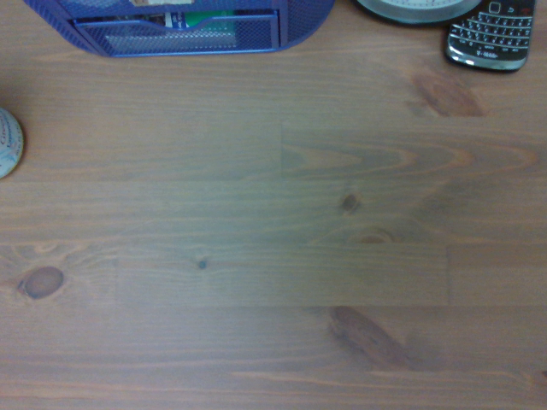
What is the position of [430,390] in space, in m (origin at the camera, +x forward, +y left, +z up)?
(0.382, -0.114, -0.140)

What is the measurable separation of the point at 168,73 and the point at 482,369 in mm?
320

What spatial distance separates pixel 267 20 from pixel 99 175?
16.8cm

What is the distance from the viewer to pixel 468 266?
0.386m

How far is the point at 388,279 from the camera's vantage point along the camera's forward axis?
38.6 centimetres

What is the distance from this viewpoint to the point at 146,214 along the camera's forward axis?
389mm

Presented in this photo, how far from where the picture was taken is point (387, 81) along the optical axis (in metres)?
0.392

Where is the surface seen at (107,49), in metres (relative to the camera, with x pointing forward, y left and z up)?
(0.382, 0.122, 0.111)

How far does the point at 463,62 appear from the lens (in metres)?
0.385

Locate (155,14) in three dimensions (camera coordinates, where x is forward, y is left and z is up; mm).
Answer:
(344, 78, 122)

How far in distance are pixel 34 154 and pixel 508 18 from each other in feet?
1.195

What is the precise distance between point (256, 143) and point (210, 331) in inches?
5.72

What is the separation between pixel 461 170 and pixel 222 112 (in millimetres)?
184

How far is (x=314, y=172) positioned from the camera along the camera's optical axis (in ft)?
1.278

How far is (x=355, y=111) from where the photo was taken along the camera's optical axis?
39.1cm

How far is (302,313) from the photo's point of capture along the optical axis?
0.386 m

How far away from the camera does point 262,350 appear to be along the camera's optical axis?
1.262ft

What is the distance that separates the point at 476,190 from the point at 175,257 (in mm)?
230
